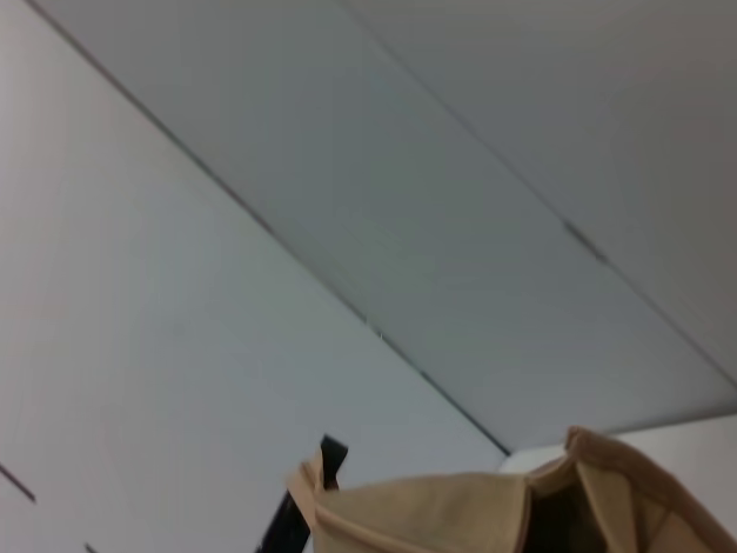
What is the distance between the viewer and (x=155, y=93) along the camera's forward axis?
87.1cm

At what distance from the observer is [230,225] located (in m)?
0.913

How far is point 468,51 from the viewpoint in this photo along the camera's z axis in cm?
50.8

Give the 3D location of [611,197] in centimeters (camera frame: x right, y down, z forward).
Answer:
(17.5, -5.7, 51.2)

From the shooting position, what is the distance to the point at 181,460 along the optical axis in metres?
0.828

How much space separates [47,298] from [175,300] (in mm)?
140

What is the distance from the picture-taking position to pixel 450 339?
818mm

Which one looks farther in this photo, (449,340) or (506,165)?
(449,340)

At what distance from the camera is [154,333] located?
85.4cm

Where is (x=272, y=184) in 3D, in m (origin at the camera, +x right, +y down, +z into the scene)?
(-0.114, -0.109, 0.841)

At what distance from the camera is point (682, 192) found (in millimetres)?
466

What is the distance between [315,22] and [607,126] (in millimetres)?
262

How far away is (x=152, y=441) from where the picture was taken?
82.4cm

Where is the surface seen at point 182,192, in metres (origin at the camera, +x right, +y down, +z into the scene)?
(-0.234, -0.106, 0.905)

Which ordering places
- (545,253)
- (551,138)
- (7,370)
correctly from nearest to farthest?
(551,138)
(545,253)
(7,370)

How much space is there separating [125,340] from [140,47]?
1.104 feet

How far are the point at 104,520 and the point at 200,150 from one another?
1.463 feet

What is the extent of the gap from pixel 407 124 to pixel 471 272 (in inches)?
6.65

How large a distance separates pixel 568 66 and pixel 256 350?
0.550m

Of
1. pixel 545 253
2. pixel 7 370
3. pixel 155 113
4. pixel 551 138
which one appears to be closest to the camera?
pixel 551 138

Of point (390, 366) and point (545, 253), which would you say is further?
point (390, 366)

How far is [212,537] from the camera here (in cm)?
81.6

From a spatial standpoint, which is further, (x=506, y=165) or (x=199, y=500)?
(x=199, y=500)
